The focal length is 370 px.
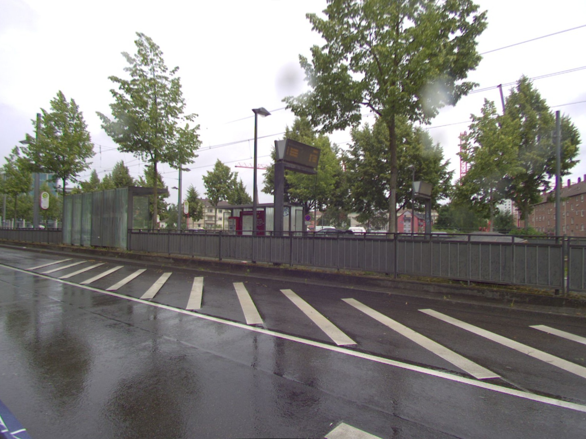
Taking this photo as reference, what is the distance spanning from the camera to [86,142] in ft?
72.2

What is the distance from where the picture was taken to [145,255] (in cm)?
1382

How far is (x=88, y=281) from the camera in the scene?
9.71 m

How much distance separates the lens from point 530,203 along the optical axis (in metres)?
29.3

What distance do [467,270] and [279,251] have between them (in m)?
4.58

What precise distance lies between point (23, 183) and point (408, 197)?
96.8ft

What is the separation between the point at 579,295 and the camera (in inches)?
237

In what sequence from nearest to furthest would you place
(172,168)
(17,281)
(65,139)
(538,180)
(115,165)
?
(17,281)
(172,168)
(65,139)
(538,180)
(115,165)

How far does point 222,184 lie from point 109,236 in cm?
1329

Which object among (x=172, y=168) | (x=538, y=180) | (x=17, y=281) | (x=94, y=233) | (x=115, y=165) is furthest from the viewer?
(x=115, y=165)

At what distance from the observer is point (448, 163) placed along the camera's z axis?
1226 inches

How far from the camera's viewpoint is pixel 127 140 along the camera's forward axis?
13.5 m

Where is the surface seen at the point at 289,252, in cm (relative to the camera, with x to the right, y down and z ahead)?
(-10, 85, 962)

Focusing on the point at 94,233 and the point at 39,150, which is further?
the point at 39,150

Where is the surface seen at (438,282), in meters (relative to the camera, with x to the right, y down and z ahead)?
(2.79, 1.19, 7.14)

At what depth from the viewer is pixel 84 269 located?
12.6m

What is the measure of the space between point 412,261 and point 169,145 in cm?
1124

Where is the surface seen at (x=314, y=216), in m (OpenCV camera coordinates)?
(1.38, -0.17, 23.61)

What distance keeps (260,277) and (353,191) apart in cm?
2362

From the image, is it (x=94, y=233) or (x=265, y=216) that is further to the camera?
(x=265, y=216)

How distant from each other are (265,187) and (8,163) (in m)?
22.5

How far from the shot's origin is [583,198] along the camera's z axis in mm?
72414

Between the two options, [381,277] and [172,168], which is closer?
[381,277]
